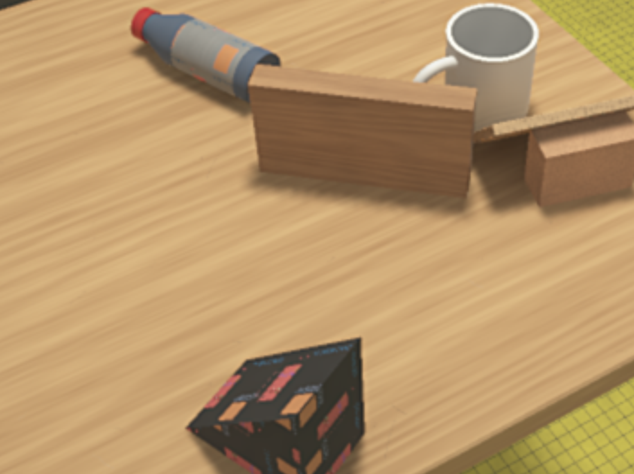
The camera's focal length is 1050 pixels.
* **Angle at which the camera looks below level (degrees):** 50
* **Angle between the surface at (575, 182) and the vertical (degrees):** 0
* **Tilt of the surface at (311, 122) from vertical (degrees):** 0
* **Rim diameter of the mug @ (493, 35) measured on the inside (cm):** 6.5
